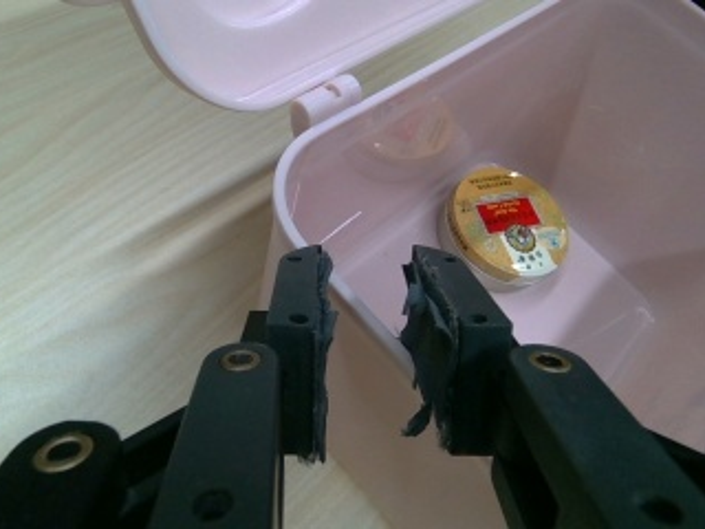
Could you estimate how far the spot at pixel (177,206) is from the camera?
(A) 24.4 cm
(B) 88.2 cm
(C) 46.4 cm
(A)
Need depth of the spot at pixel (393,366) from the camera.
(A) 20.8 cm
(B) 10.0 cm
(B)
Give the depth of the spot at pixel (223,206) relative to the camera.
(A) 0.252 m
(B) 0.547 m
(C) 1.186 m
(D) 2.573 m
(A)
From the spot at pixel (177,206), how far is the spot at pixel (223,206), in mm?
24 mm
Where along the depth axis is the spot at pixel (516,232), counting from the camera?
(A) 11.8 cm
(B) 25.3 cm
(B)
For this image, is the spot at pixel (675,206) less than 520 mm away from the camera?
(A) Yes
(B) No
(A)
